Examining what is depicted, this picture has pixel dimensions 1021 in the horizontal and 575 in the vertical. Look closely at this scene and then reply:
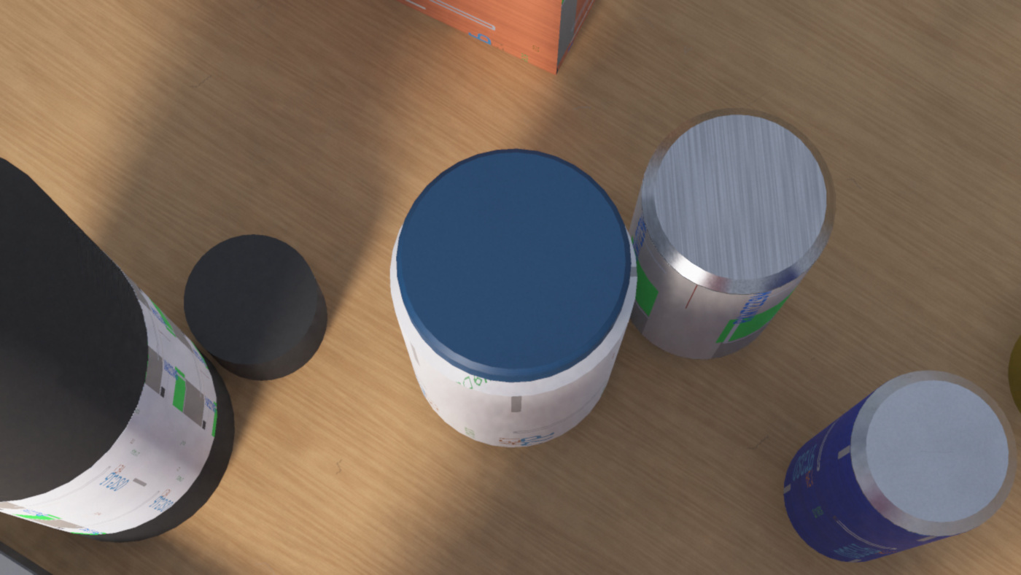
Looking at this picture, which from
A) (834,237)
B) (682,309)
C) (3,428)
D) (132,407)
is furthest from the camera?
(834,237)

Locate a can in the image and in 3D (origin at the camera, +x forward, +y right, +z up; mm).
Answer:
[726, 230], at (523, 72, 19)

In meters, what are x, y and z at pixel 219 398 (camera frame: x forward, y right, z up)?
(0.600, -0.112, -0.043)

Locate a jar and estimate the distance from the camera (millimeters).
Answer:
(513,294), 493 millimeters

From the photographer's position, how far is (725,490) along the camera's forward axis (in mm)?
624

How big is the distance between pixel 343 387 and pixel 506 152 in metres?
0.168

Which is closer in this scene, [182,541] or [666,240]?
[666,240]

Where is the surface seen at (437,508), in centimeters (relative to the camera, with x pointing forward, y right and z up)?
(62.2, -2.9, -8.8)

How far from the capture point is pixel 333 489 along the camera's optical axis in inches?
24.57

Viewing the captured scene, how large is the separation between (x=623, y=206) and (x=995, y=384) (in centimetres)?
16.7

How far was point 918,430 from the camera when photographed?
1.623ft

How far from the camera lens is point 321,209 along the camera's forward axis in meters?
0.651

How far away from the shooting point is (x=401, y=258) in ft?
1.626

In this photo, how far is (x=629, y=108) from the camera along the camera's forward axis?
66.2cm

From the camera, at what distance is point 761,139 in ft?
1.740

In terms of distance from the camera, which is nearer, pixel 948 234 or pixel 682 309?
pixel 682 309

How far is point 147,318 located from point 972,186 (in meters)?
0.353

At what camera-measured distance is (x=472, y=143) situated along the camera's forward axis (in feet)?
2.160

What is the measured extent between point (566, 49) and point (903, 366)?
0.192 m
